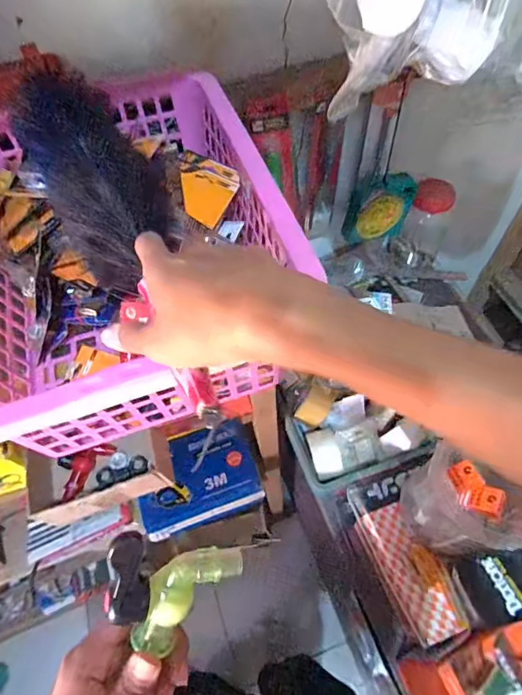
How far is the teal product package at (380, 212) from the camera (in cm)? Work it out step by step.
Edge pixels: (345, 240), (415, 180)
Actual size ≈ 18.3 cm
Size in pixels = √((415 − 345)² + (240 − 180)²) = 92 px
Focal length ≈ 430 px
Distance = focal length × actual size / size in pixels = 430 × 18.3 / 92 = 85.5 cm
